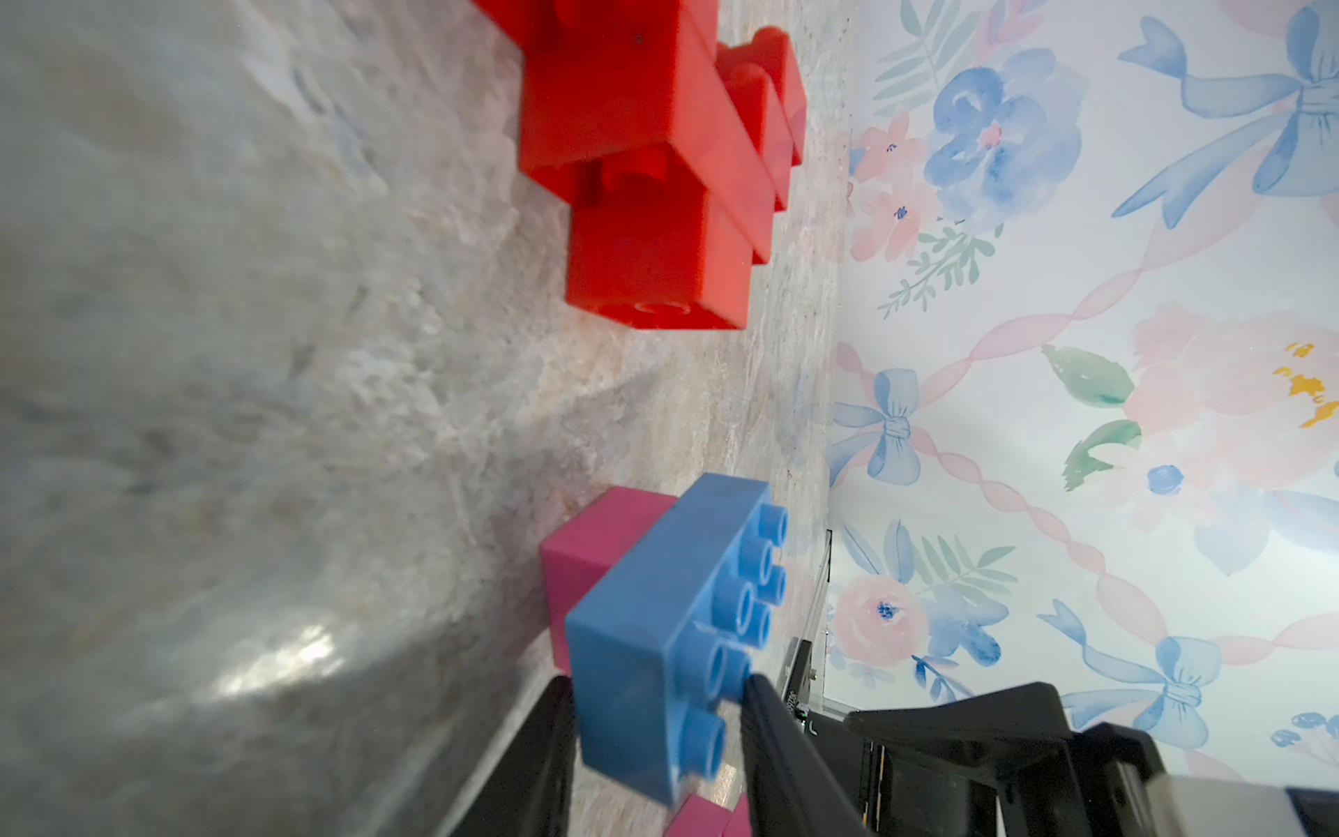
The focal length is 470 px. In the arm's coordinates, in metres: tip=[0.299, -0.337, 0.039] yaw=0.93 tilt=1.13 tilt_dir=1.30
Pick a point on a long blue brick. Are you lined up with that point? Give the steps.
Long blue brick: pixel (653, 638)
Spot straight below the gripper: (563, 657)
Error right in the picture ≈ -0.018 m, after correcting for the viewing angle (in raw pixels, the point is right of the landing spot)
Error up in the picture ≈ 0.022 m
Picture right, in the arm's axes = (cos(yaw), sin(yaw)) = (cos(0.93), sin(0.93)) = (0.598, 0.802)
Picture up, in the arm's axes = (-sin(yaw), cos(yaw)) = (-0.802, 0.598)
Move = error right * picture right + error up * picture up = -0.018 * (0.598, 0.802) + 0.022 * (-0.802, 0.598) = (-0.028, -0.001) m
Goal = tip + move = (0.299, -0.337) + (-0.028, -0.001) = (0.271, -0.338) m
Distance to move = sqrt((-0.028)^2 + (-0.001)^2) = 0.028 m
Lined up (within 0.02 m)? 0.028 >= 0.02, so no
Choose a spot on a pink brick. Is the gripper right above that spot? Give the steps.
Pink brick: pixel (586, 549)
Spot straight below the gripper: (563, 657)
Error right in the picture ≈ -0.004 m
Error up in the picture ≈ 0.027 m
Picture right, in the arm's axes = (cos(yaw), sin(yaw)) = (cos(0.93), sin(0.93)) = (0.598, 0.802)
Picture up, in the arm's axes = (-sin(yaw), cos(yaw)) = (-0.802, 0.598)
Move = error right * picture right + error up * picture up = -0.004 * (0.598, 0.802) + 0.027 * (-0.802, 0.598) = (-0.024, 0.013) m
Goal = tip + move = (0.299, -0.337) + (-0.024, 0.013) = (0.275, -0.324) m
Distance to move = sqrt((-0.024)^2 + 0.013^2) = 0.027 m
Lined up (within 0.02 m)? 0.027 >= 0.02, so no
